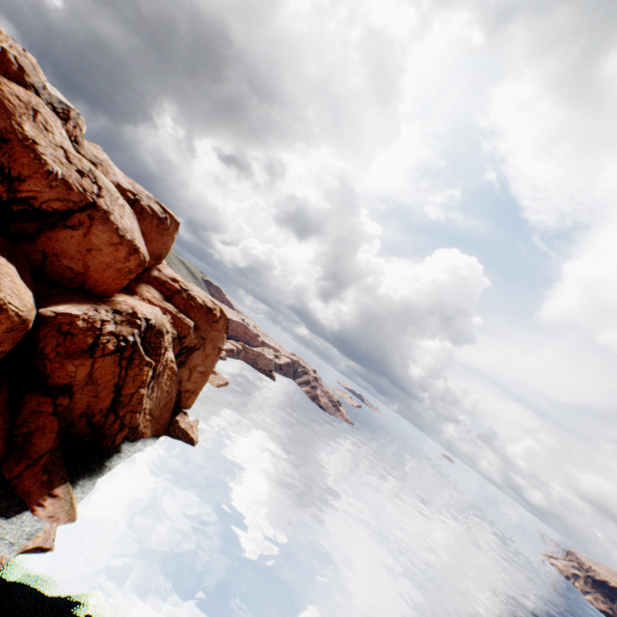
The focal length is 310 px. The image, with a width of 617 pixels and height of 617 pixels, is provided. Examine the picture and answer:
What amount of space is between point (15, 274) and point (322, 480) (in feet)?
215

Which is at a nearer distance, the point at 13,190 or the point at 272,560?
the point at 13,190

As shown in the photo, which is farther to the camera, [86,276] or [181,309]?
[181,309]

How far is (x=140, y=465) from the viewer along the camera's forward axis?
38031mm

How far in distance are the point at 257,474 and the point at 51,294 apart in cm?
4131

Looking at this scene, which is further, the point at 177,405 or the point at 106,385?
the point at 177,405

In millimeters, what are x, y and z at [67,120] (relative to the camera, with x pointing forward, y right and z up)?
(35719, -27849, 21822)

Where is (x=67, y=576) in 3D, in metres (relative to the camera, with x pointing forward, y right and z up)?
(23.02, -18.02, -20.03)

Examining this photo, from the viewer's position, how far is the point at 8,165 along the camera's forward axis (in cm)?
2834

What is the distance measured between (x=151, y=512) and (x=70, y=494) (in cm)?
855

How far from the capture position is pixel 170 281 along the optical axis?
53656mm

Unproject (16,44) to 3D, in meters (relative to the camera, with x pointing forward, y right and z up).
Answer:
(38.16, -36.07, 32.61)

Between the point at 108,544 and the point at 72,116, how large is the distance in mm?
45719

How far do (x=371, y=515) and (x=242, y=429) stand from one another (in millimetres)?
34606

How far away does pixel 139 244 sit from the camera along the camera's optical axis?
3859 cm

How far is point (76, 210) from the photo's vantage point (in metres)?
32.7

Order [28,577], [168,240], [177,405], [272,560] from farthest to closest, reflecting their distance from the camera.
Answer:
[177,405] > [168,240] > [272,560] > [28,577]

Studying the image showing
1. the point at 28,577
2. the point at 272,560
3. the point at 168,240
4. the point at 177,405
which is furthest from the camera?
the point at 177,405

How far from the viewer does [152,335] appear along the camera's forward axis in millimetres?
38188

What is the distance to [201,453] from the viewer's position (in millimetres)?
48688

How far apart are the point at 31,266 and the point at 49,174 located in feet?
31.8

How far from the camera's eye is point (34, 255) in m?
32.1

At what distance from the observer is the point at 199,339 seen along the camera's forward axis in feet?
182
